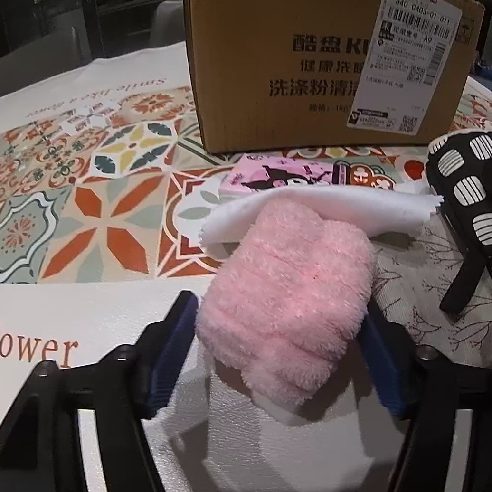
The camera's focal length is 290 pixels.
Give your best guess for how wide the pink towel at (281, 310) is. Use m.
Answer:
0.051
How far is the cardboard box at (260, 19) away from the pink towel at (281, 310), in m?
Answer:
0.168
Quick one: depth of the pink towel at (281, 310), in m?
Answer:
0.092
